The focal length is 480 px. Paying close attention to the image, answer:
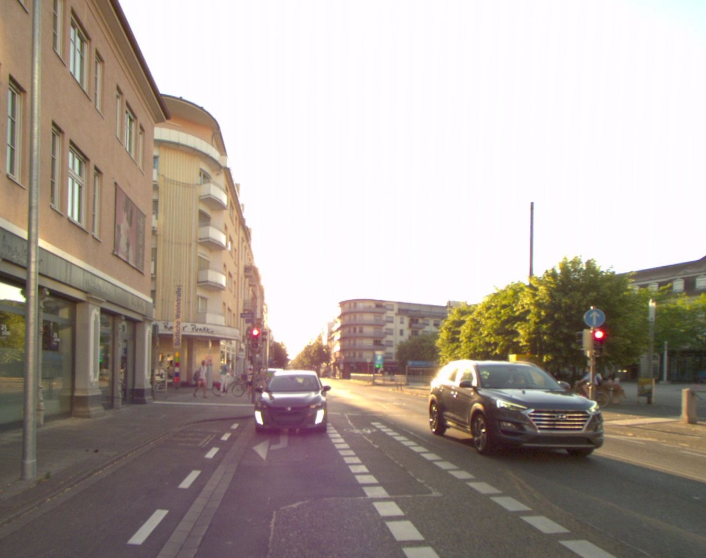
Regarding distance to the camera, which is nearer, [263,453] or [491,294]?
[263,453]

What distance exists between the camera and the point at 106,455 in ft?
24.0

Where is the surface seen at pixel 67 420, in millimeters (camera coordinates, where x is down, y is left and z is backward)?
(3391, 7054, -10556)

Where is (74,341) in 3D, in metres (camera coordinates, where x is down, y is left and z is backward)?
(1.54, 7.16, -11.34)

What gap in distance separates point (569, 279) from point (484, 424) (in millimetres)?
19499

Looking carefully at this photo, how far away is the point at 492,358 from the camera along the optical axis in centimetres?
3351

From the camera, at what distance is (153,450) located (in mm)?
8141

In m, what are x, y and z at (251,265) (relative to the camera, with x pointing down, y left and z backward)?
(-1.44, 12.07, -55.38)

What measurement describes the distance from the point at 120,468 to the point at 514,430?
625 centimetres

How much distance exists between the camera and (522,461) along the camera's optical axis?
8.07m

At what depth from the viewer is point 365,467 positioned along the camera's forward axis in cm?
747

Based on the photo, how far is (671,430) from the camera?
47.7ft

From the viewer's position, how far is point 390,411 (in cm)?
1719

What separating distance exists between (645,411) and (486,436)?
53.2 feet

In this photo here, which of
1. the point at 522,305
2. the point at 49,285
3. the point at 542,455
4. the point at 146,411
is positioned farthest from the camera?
the point at 522,305

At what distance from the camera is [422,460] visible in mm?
8071

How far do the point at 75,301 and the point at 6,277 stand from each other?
9.96 feet

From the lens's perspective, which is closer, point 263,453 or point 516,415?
point 516,415

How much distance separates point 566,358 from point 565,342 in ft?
2.51

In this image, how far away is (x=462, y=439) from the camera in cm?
1045

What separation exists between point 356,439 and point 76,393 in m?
7.24

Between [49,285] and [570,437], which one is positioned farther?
[49,285]

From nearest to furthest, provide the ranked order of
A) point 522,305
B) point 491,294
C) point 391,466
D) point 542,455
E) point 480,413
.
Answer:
1. point 391,466
2. point 480,413
3. point 542,455
4. point 522,305
5. point 491,294
